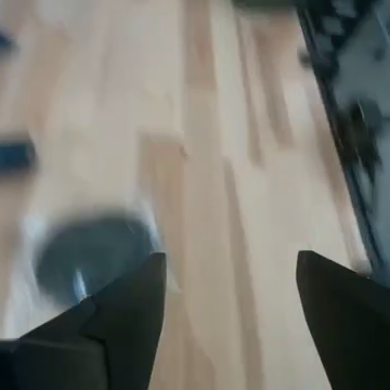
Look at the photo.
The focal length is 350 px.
1. Along the approach direction, how far is the round flat black disc @ 85,252 past the fingertips (cm)? No need to be exact. Just the number.
17
2. lateral offset of the round flat black disc @ 85,252 from the gripper fingers (cm)? No need to be exact. Just the number. Count right as positive.
-11
